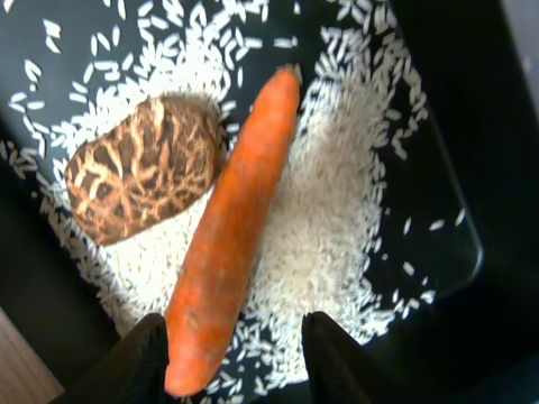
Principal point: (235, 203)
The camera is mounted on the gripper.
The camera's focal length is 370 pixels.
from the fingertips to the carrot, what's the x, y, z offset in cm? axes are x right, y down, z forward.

(-0.8, -0.3, 4.1)

